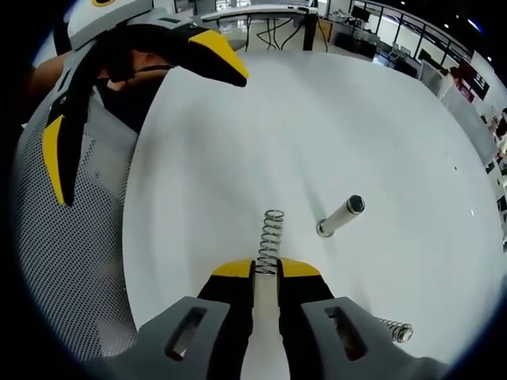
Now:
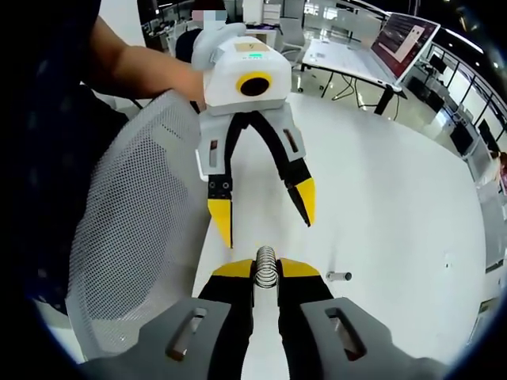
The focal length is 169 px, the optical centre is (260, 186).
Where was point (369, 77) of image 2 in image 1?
[277, 7]
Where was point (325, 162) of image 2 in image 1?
[254, 95]
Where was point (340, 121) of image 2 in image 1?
[263, 62]
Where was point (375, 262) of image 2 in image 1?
[381, 185]
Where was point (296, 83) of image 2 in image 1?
hidden
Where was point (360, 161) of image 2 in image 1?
[301, 84]
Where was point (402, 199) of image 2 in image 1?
[370, 108]
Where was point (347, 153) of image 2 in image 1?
[281, 82]
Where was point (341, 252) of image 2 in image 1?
[325, 187]
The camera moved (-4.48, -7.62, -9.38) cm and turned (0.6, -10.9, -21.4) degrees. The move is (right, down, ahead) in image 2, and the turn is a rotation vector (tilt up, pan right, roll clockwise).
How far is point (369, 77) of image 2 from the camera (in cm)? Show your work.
Match in image 1: (277, 7)
Lens distortion: too large to triangulate
Depth by eye ~ 27.8 cm
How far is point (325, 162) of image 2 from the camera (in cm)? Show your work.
Match in image 1: (254, 95)
Lens distortion: too large to triangulate
Depth by eye ~ 32.3 cm
